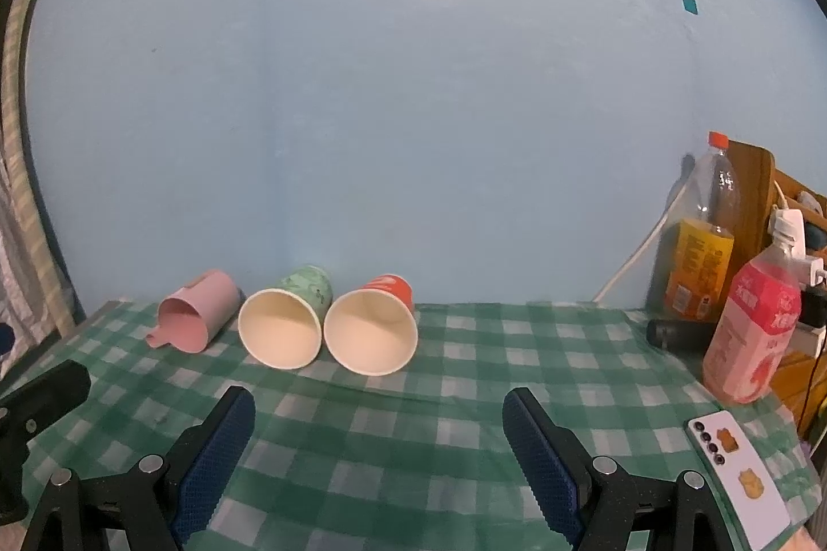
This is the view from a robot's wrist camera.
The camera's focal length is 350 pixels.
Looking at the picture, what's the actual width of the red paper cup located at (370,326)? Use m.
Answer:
0.09m.
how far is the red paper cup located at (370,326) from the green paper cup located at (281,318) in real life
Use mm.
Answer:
100mm.
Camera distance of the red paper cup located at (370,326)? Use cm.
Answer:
36cm.
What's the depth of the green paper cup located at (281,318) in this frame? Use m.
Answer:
0.38m.
